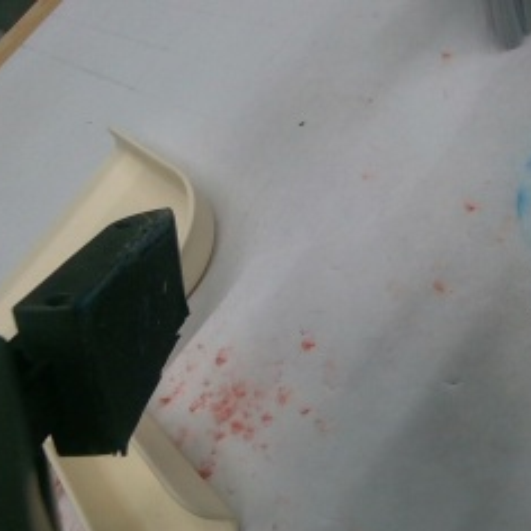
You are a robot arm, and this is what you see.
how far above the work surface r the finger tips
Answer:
The tool tip's height over the work surface is 2.0 inches.
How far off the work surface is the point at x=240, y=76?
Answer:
Relative to the work surface, the height of the point at x=240, y=76 is 0.0 inches.
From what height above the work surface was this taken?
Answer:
The camera is 5.5 inches above the work surface.
